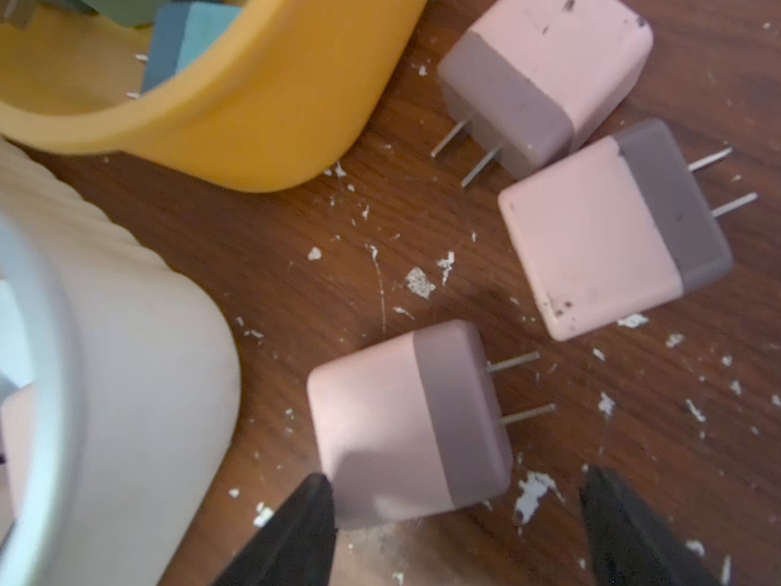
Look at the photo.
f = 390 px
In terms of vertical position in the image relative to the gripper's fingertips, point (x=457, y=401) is further up.
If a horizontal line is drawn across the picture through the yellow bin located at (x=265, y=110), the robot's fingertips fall below it.
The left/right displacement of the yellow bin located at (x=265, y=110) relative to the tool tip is 4.6 centimetres to the left.
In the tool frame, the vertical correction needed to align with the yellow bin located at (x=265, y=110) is 7.7 centimetres up.
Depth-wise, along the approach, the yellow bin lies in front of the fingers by 4.2 centimetres.
